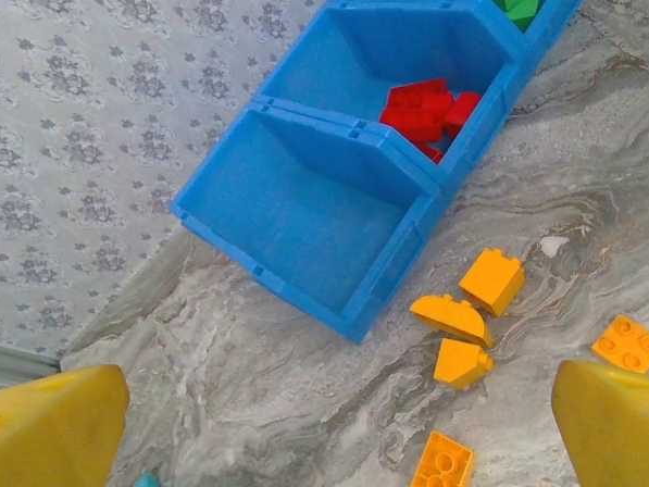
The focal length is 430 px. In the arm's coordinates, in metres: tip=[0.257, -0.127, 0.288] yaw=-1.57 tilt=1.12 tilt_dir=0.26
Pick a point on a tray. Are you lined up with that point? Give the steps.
Tray: pixel (306, 199)
Going straight down, the gripper lands at: (531, 478)
Offset right in the picture ≈ -0.181 m
Offset up in the picture ≈ 0.299 m
Picture right, in the arm's axes = (cos(yaw), sin(yaw)) = (cos(-1.57), sin(-1.57)) = (0.001, -1.000)
Picture up, in the arm's axes = (-sin(yaw), cos(yaw)) = (1.000, 0.001)
Move = offset right × picture right + offset up × picture up = -0.181 × (0.001, -1.000) + 0.299 × (1.000, 0.001) = (0.299, 0.181) m
Goal = tip + move = (0.257, -0.127) + (0.299, 0.181) = (0.556, 0.054) m
Length of the move = √(0.299² + 0.181²) = 0.350 m
Lined up (within 0.02 m)? 0.350 ≥ 0.02, so no
